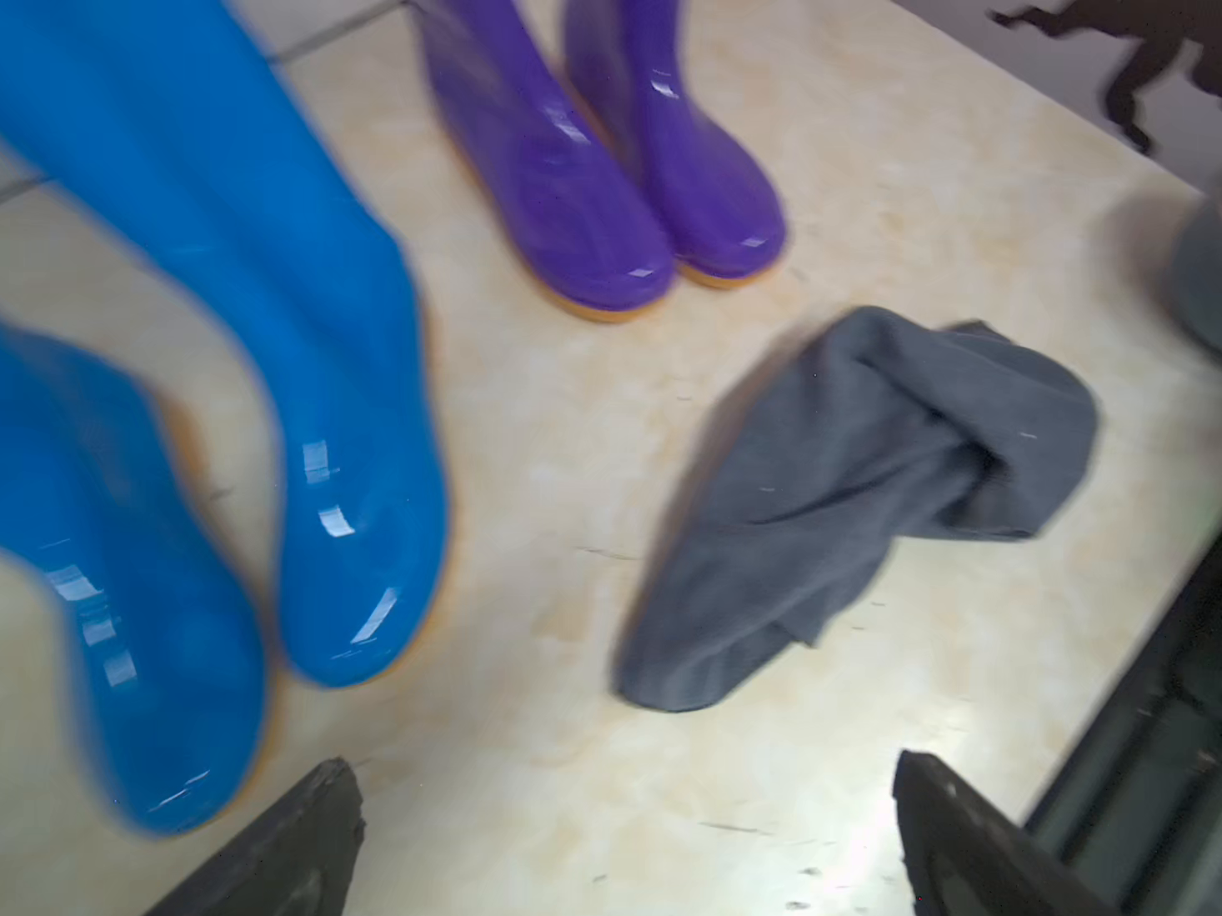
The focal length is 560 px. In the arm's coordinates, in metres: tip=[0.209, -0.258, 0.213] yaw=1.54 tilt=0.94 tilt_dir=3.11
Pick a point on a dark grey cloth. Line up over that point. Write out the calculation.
Dark grey cloth: pixel (919, 432)
Where the gripper would land: (612, 789)
Offset right in the picture ≈ 0.161 m
Offset up in the picture ≈ 0.158 m
Picture right, in the arm's axes = (cos(yaw), sin(yaw)) = (cos(1.54), sin(1.54)) = (0.031, 1.000)
Picture up, in the arm's axes = (-sin(yaw), cos(yaw)) = (-1.000, 0.031)
Move = offset right × picture right + offset up × picture up = 0.161 × (0.031, 1.000) + 0.158 × (-1.000, 0.031) = (-0.153, 0.166) m
Target = tip + move = (0.209, -0.258) + (-0.153, 0.166) = (0.056, -0.092) m
Length of the move = √((-0.153)² + 0.166²) = 0.226 m
Lined up before the move (within 0.02 m)? 0.226 ≥ 0.02, so no
